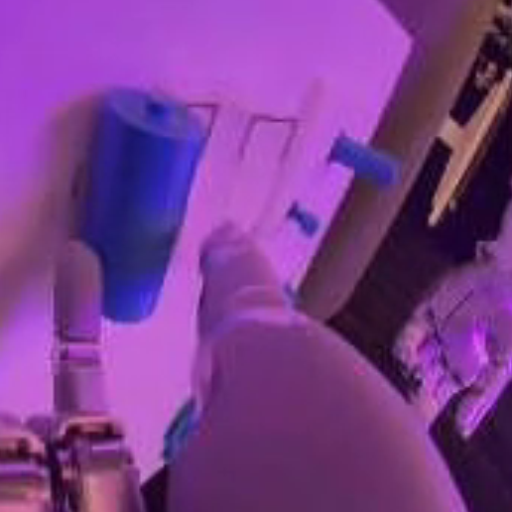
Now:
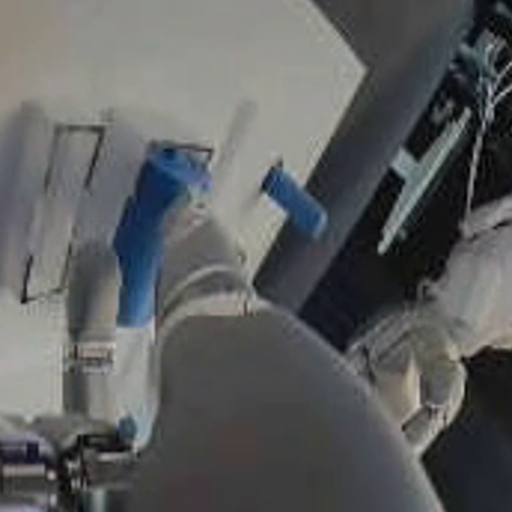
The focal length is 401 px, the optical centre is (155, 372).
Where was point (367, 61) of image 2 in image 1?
[412, 31]
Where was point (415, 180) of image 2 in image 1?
[463, 146]
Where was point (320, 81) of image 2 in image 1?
[372, 55]
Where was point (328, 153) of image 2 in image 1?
[384, 122]
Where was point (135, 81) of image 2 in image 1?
[231, 64]
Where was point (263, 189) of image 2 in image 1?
[331, 158]
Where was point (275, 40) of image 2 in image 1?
[336, 21]
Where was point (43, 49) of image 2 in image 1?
[166, 37]
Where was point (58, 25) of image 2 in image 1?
[177, 18]
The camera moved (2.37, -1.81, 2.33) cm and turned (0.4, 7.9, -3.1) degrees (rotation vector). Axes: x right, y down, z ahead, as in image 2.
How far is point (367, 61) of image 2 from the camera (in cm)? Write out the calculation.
Same point in image 1: (412, 31)
Lens distortion: too large to triangulate
Estimated depth ≈ 25.1 cm
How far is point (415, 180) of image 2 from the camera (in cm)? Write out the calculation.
Same point in image 1: (463, 146)
Lens distortion: too large to triangulate
Estimated depth ≈ 129.9 cm
